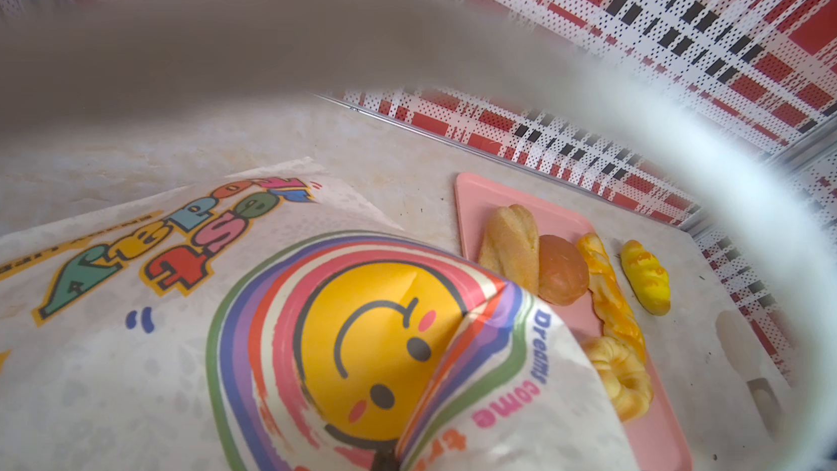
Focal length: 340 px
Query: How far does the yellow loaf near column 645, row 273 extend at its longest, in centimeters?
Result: 12.2 cm
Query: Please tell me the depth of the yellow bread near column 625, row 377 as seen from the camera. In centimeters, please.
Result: 36.9 cm
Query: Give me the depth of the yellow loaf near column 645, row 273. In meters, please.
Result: 0.531 m
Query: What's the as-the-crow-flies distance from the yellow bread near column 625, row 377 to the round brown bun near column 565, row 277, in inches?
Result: 4.8 in
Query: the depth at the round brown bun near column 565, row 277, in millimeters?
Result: 422 mm
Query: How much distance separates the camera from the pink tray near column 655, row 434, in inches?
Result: 15.5 in
